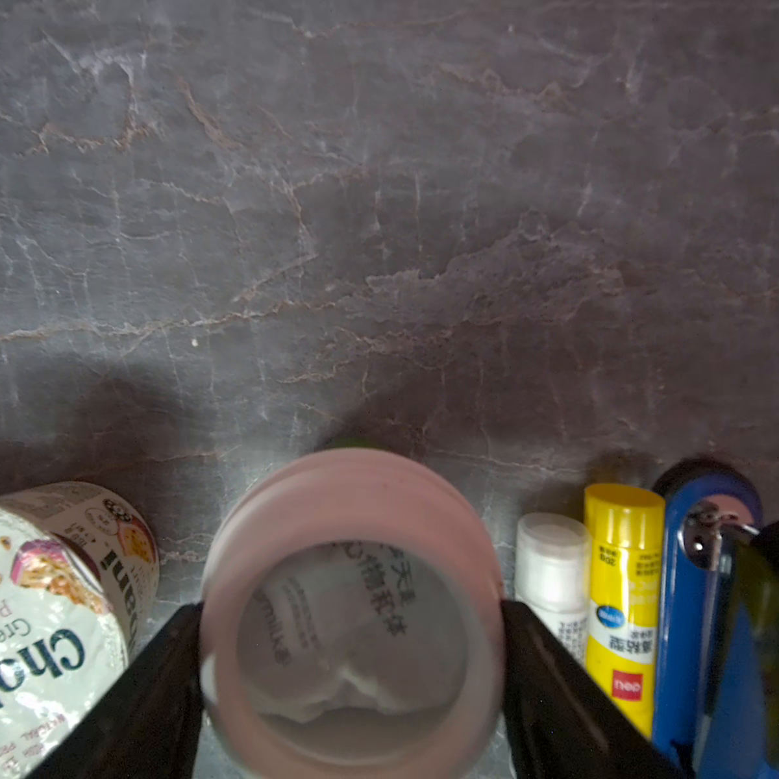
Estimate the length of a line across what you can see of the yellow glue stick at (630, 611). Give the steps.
Actual span ≈ 2.3 cm
Endpoints: (593, 610), (658, 613)
Span in pixels = √((658 - 593)² + (613 - 610)²) = 65 px
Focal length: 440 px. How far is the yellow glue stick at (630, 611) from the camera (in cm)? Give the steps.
Distance = focal length · actual span / span in pixels = 440 · 2.3 / 65 = 15.6 cm
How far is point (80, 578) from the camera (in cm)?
11.7
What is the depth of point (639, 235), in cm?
16.6
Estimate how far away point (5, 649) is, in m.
0.124
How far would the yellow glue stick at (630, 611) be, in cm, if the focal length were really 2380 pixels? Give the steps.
Distance = focal length · actual span / span in pixels = 2380 · 2.3 / 65 = 84.2 cm
